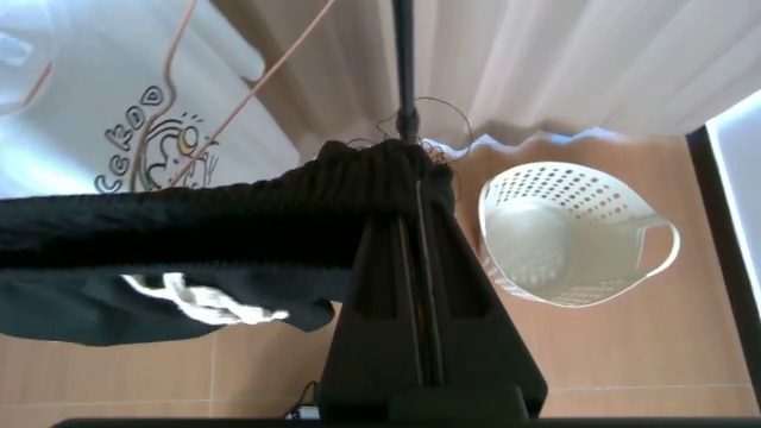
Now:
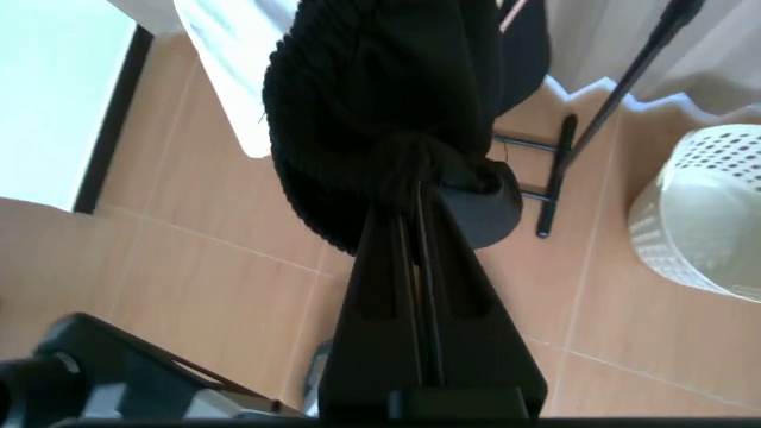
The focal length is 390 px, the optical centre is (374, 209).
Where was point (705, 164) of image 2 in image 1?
[519, 194]
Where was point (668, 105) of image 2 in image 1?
[480, 146]
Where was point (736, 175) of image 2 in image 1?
[543, 197]
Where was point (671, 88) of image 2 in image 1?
[474, 135]
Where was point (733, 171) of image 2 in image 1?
[539, 195]
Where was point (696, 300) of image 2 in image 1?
[553, 308]
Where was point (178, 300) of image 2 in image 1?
out of view
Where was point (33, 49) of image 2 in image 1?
out of view
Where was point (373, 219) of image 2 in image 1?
on the gripper
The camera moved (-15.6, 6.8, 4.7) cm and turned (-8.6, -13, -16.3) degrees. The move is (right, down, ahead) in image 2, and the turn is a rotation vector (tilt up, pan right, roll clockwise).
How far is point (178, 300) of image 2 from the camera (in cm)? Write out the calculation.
In image 1: out of view, so can't triangulate
Depth by eye ≈ 145.1 cm
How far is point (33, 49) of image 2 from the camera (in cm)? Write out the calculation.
In image 1: out of view, so can't triangulate
Depth by eye ≈ 130.3 cm
